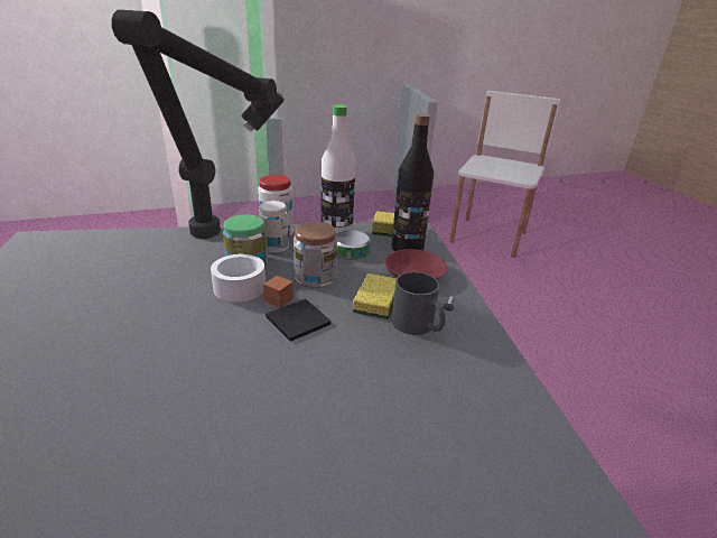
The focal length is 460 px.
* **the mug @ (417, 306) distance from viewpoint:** 77.3 cm
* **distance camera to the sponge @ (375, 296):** 85.2 cm
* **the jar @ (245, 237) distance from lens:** 91.7 cm
